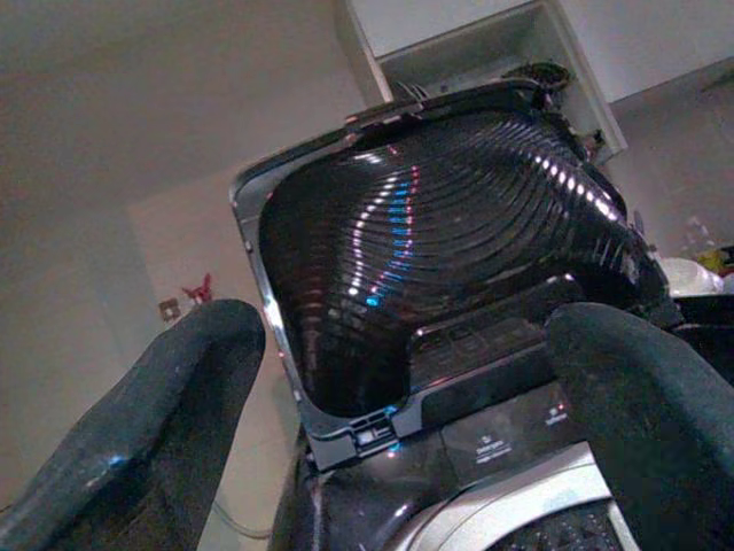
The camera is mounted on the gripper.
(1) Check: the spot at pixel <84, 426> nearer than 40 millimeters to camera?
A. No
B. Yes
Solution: A
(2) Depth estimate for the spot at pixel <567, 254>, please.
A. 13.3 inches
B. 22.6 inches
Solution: B
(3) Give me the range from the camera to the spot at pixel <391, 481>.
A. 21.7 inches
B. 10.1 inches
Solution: A
